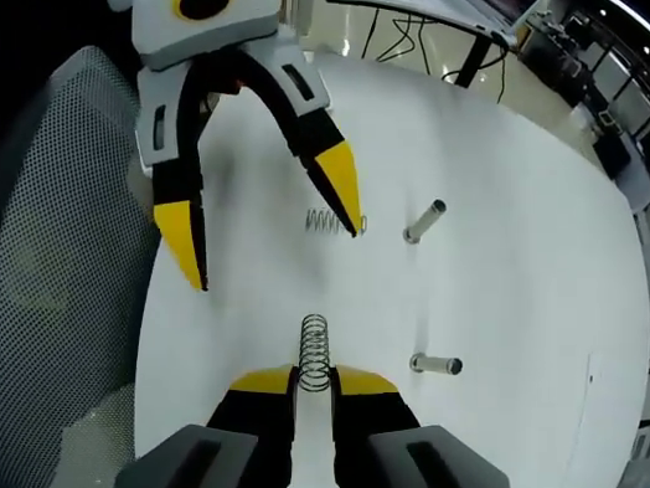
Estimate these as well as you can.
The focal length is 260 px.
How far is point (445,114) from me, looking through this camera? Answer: 12.8 in.
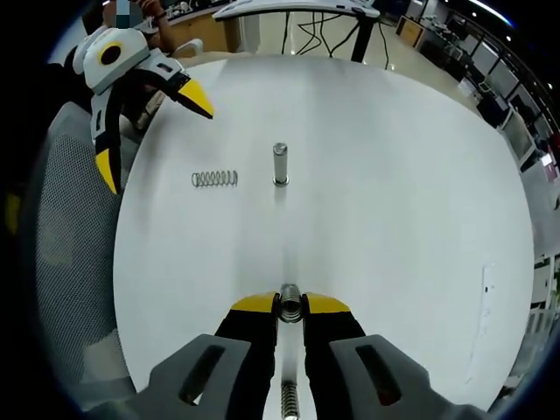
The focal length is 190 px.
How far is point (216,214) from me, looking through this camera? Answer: 7.3 in.
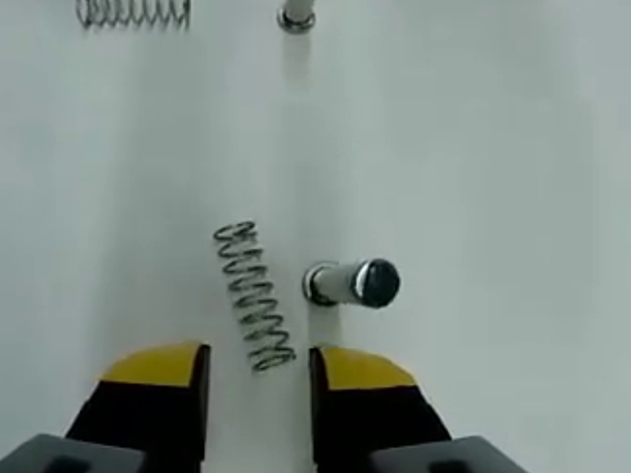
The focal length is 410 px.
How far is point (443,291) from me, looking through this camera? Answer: 6.4 in.
